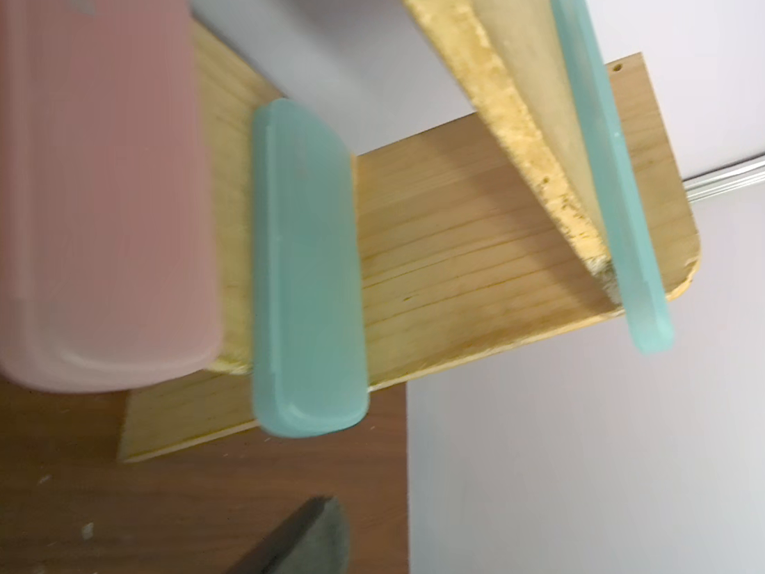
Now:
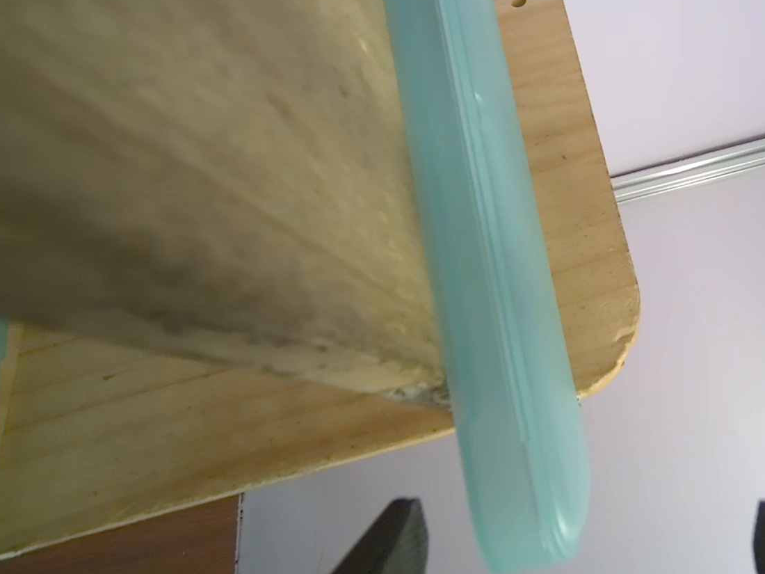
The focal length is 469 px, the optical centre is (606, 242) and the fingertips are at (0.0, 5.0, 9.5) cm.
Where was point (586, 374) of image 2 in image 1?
[669, 284]
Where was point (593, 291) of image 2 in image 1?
[671, 238]
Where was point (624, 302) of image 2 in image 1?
[690, 243]
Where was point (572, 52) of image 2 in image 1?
[652, 97]
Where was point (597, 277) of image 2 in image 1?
[674, 230]
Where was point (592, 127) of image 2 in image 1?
[667, 143]
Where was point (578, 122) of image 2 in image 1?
[659, 140]
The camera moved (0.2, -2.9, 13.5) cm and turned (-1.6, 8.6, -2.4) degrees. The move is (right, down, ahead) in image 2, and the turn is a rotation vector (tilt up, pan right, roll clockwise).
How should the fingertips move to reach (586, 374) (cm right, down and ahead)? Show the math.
In image 1: (669, 284)
Lens distortion: small
With the camera's turn undone = (669, 284) rotated by (1.6, -8.6, 2.4) degrees = (597, 272)
Disparity in y = 272 - 374 = -102 px
Pixels from centre = 272 - 242 = 30 px
Depth = (focal length * move down - pixels from centre * move ahead) / disparity = (469 * (-2.9) - 30 * 13.5) / (-102) = (-1360.1 - 405) / (-102) = -1765.1 / (-102) = 17.3 cm
Right of the camera ~ -0.7 cm
Down from the camera ~ 4.5 cm
Offset = (right, down, depth) - fingertips = (-0.7, 4.5, 17.3) - (0.0, 5.0, 9.5) = (-0.7, -0.5, 7.8) cm
Is that point where the fingertips would close? no
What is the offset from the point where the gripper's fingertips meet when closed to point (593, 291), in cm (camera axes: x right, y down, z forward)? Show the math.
In image 1: (671, 238)
Lens distortion: small
With the camera's turn undone = (671, 238) rotated by (1.6, -8.6, 2.4) degrees = (601, 226)
Disparity in y = 226 - 291 = -65 px
Pixels from centre = 226 - 242 = -16 px
Depth = (focal length * move down - pixels from centre * move ahead) / disparity = (469 * (-2.9) - (-16) * 13.5) / (-65) = (-1360.1 - (-216)) / (-65) = -1144.1 / (-65) = 17.6 cm
Right of the camera = (x - centre x) * depth / focal length = (593 - 606) * 17.6 / 469 = -0.5 cm
Down from the camera = (y - centre y) * depth / focal length = (291 - 242) * 17.6 / 469 = 1.8 cm
Offset = (right, down, depth) - fingertips = (-0.5, 1.8, 17.6) - (0.0, 5.0, 9.5) = (-0.5, -3.2, 8.1) cm
Is that point where the fingertips would close? no
